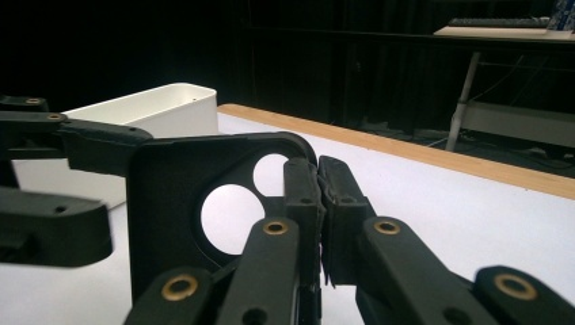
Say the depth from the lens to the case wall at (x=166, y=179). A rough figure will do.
I'd say 12 cm.
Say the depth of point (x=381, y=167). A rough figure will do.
I'd say 41 cm.
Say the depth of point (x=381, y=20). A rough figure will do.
I'd say 188 cm.
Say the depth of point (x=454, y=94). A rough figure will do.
I'd say 184 cm.
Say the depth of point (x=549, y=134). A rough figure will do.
I'd say 139 cm.
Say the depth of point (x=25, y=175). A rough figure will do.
I'd say 26 cm.
